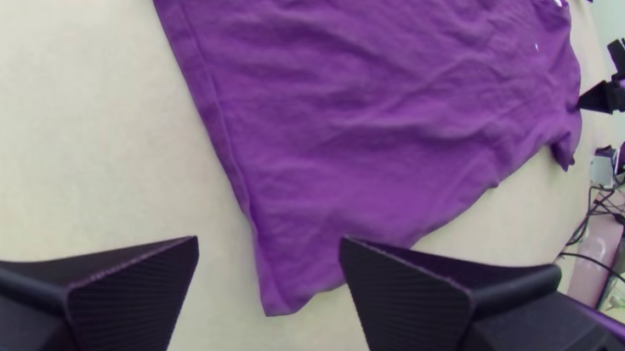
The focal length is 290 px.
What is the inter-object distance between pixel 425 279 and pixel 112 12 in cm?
23.1

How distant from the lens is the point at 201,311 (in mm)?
192

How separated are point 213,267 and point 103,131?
123 millimetres

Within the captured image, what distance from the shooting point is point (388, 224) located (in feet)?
0.734

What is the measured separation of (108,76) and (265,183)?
0.132 metres

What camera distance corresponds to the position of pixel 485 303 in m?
0.045

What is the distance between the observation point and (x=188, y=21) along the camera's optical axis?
0.531 feet

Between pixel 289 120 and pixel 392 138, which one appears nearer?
pixel 289 120

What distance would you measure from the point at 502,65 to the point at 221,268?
1.078 ft

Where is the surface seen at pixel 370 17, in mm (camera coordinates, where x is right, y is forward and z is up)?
(48, 200, 120)

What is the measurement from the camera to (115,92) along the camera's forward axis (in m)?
0.156

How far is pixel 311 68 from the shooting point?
19.2 centimetres

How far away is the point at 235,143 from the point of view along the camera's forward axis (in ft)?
0.598

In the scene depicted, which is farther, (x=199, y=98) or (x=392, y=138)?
(x=392, y=138)

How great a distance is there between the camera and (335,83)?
0.199 meters

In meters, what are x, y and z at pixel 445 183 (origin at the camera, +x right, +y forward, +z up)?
(0.118, 0.241, -0.007)

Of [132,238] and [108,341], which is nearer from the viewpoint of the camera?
[108,341]

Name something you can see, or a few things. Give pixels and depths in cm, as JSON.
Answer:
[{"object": "cloth", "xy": [278, 295], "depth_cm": 19.7}]
